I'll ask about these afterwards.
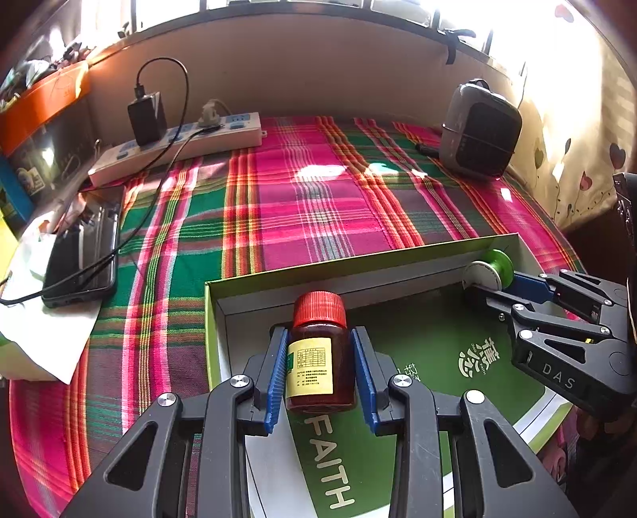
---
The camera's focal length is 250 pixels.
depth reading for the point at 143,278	14.7 centimeters.
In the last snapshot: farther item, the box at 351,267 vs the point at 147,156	The point at 147,156.
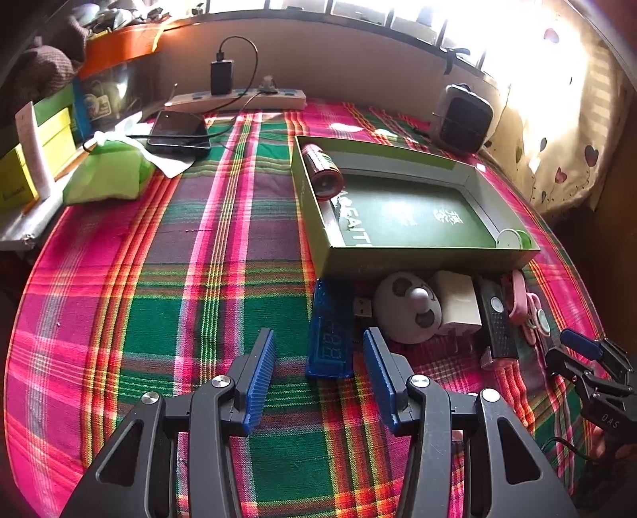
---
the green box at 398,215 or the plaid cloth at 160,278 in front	The plaid cloth.
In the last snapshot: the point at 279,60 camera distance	39.1 centimeters.
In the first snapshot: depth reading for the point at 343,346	9.9 centimeters.
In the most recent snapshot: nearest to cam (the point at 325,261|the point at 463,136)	The point at 325,261.
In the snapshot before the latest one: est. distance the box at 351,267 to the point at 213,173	18.8 centimeters.
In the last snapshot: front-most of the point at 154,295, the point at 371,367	The point at 371,367.
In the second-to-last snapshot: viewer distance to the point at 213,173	22.7 centimeters.
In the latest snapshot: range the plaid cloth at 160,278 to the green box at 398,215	19.7 centimeters.
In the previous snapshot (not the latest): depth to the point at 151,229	17.7 centimeters.
